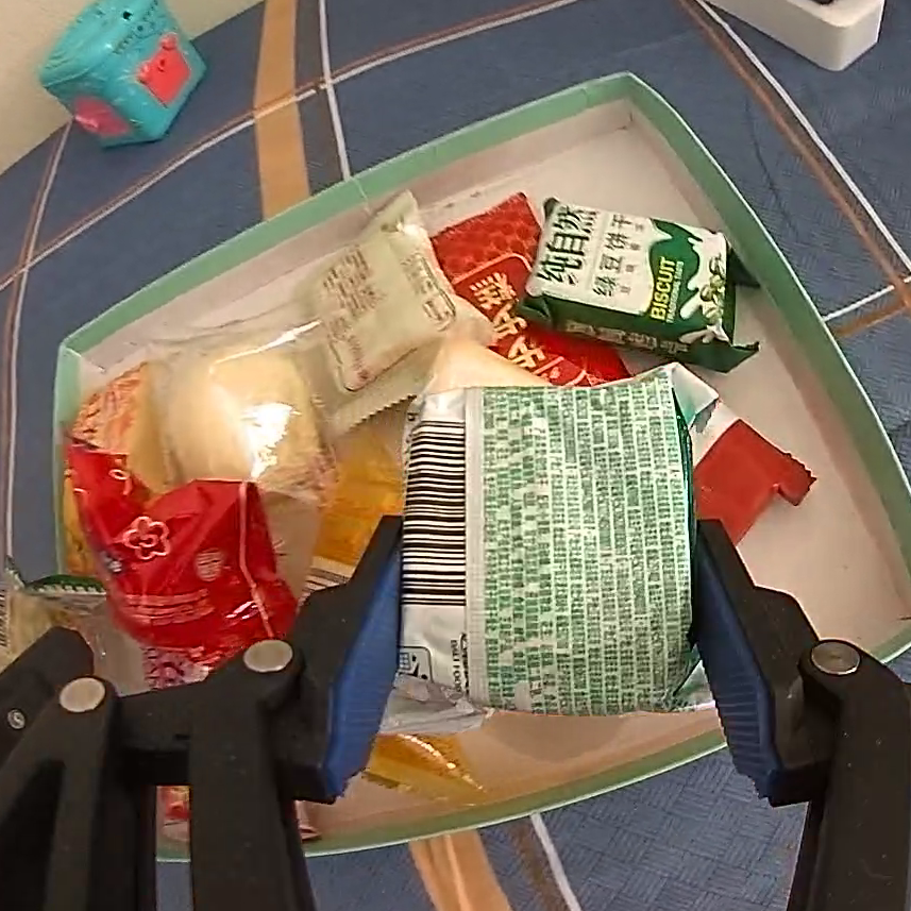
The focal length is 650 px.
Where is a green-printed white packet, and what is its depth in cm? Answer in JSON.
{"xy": [545, 524], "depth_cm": 10.9}
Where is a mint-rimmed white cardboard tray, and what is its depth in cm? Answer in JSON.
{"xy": [853, 553], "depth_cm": 18.3}
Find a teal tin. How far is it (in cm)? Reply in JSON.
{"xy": [120, 69], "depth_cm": 29.6}
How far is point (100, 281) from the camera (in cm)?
29.8
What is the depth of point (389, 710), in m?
0.11
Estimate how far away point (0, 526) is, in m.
0.25
